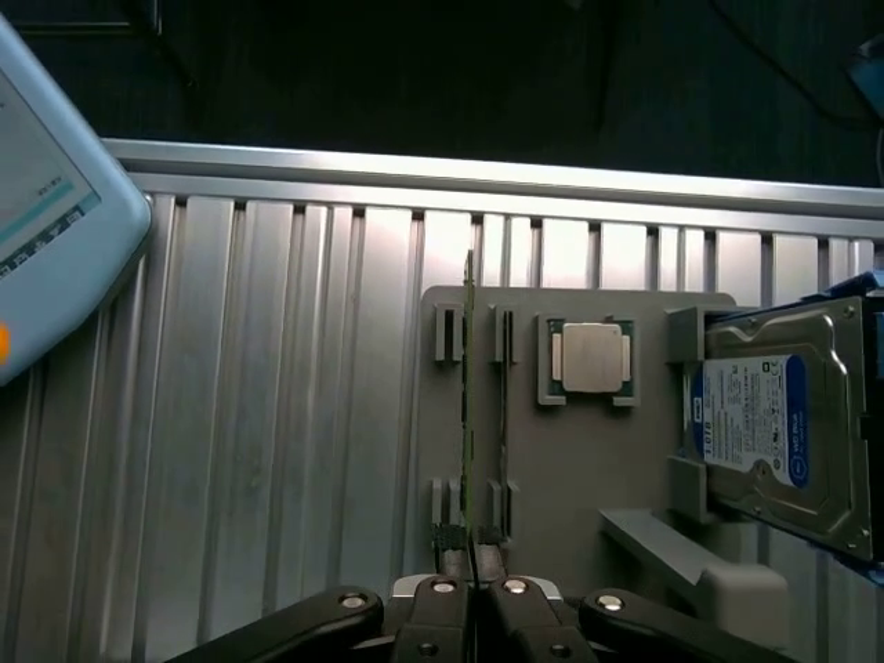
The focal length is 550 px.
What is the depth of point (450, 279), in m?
0.362
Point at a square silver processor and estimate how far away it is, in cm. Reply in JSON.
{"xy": [594, 369], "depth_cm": 33.7}
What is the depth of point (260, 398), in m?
0.352
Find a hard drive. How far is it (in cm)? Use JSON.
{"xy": [788, 387], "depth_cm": 24.5}
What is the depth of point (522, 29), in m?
1.282
